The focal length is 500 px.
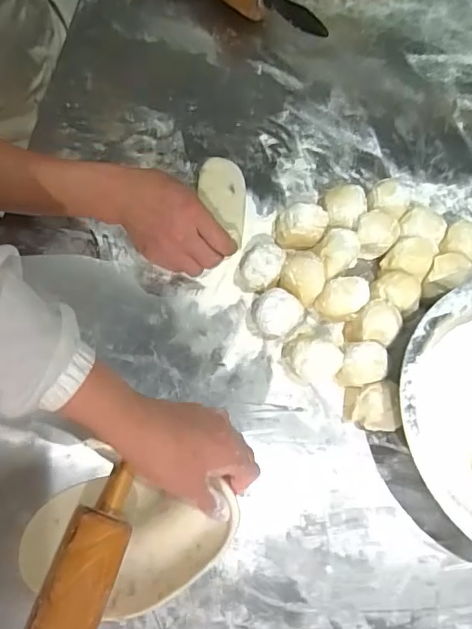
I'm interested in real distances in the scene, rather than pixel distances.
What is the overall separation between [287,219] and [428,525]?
1.154 ft

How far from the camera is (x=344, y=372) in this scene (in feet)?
1.76

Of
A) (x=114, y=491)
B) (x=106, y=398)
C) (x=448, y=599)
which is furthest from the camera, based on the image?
(x=448, y=599)

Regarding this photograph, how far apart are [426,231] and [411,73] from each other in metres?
0.28

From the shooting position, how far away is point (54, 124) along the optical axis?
2.106 feet

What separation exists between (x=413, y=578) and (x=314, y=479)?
0.13 metres

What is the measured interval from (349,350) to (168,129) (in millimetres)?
370

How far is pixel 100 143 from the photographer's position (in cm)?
63.9

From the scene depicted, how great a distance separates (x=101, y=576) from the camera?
0.43 metres

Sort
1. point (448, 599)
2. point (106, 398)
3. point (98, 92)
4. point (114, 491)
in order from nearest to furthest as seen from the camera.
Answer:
1. point (106, 398)
2. point (114, 491)
3. point (448, 599)
4. point (98, 92)

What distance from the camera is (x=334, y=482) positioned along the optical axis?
1.767ft

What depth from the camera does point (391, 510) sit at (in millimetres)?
537

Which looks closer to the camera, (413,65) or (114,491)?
(114,491)

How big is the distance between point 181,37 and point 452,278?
49.9 cm

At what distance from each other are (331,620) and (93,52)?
745 millimetres

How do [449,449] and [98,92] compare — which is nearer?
[449,449]

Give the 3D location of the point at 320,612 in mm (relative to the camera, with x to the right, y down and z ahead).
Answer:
(79, 286, 502)

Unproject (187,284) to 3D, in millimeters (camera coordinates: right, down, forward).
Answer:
(-58, -36, 591)

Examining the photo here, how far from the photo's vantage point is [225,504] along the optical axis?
44.1 centimetres

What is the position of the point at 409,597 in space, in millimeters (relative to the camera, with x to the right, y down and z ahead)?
(167, 276, 517)

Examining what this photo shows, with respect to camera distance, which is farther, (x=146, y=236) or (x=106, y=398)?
(x=146, y=236)

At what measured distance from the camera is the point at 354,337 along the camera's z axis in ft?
1.85

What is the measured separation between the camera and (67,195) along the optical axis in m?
0.52
